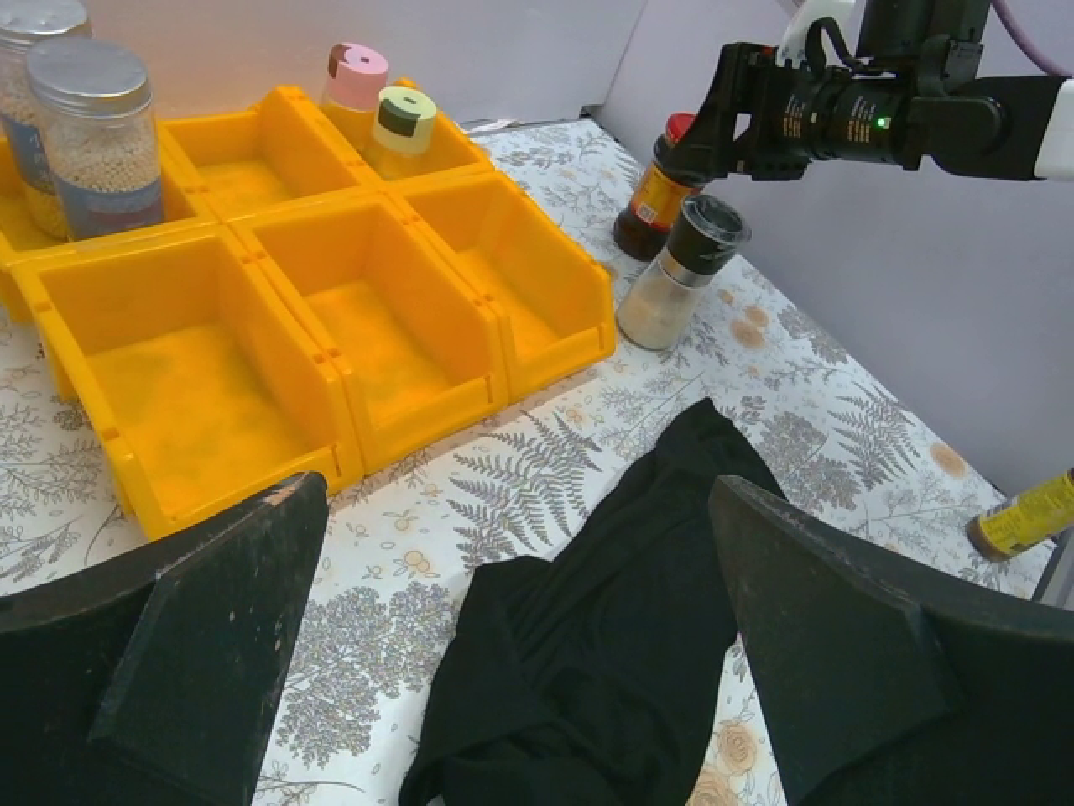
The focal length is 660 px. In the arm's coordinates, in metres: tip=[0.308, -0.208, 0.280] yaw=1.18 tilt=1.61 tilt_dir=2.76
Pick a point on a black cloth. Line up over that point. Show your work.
Black cloth: pixel (576, 684)
Where the gripper would land: (353, 764)
Error right in the picture ≈ 0.110 m
Error up in the picture ≈ 0.042 m
Picture right, in the arm's axes = (cos(yaw), sin(yaw)) = (cos(1.18), sin(1.18)) = (0.381, 0.925)
Picture up, in the arm's axes = (-sin(yaw), cos(yaw)) = (-0.925, 0.381)
Move = error right × picture right + error up × picture up = 0.110 × (0.381, 0.925) + 0.042 × (-0.925, 0.381) = (0.003, 0.118) m
Goal = tip + move = (0.308, -0.208) + (0.003, 0.118) = (0.311, -0.090) m
Length of the move = √(0.003² + 0.118²) = 0.118 m
Lined up to begin with (within 0.02 m)? 0.118 ≥ 0.02, so no
